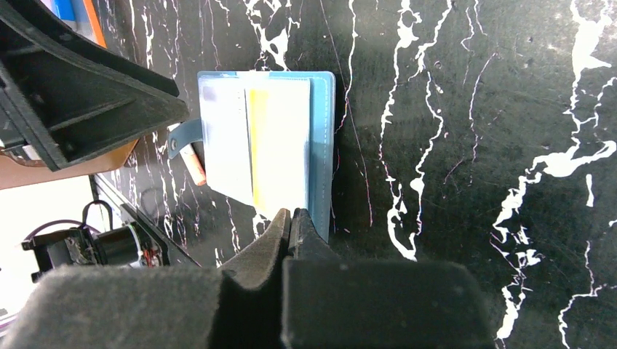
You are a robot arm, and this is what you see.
far object pixel <213, 300> vs pixel <583, 161> ... Pixel <583, 161>
pixel <567, 327> camera range ... 12 centimetres
pixel <431, 94> distance from lens ... 14 centimetres
range to pixel <300, 168> ... 19 centimetres
